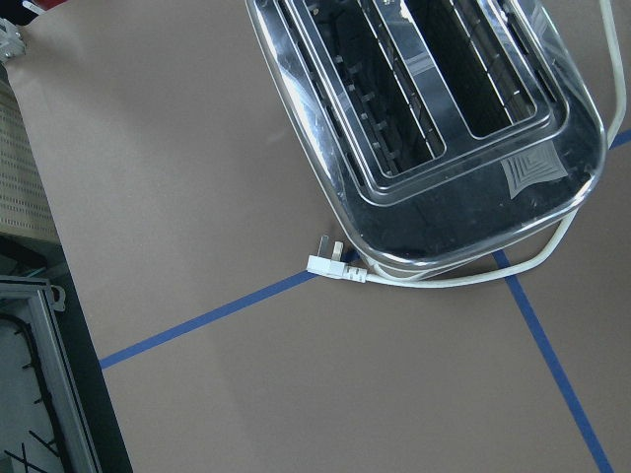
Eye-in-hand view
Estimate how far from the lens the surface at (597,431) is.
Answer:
38.4 centimeters
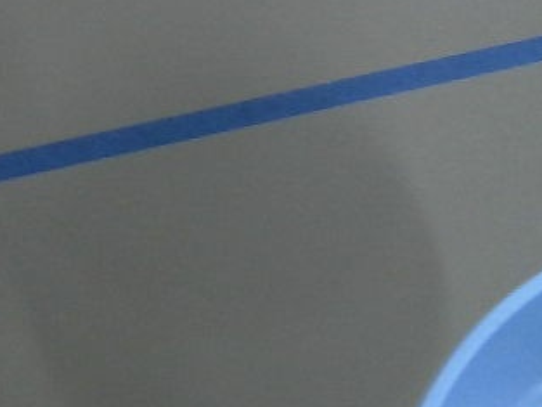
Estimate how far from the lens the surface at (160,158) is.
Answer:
30.0 centimeters
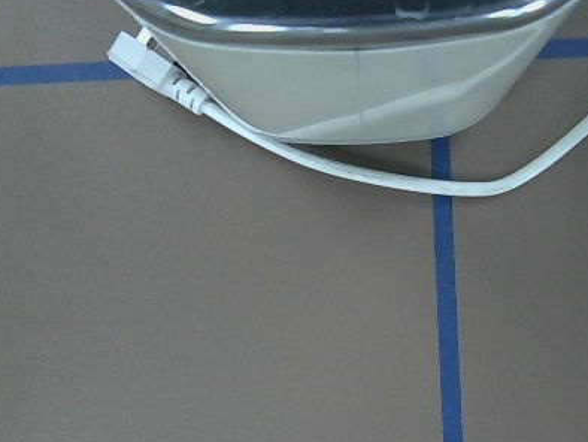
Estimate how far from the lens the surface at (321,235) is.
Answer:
35.8 centimeters
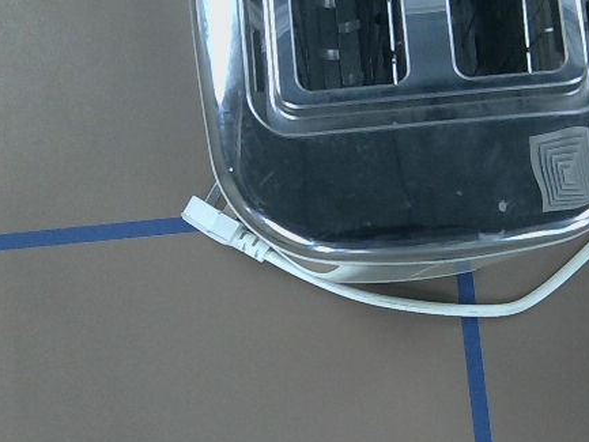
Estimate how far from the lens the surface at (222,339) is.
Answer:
38.6 centimeters
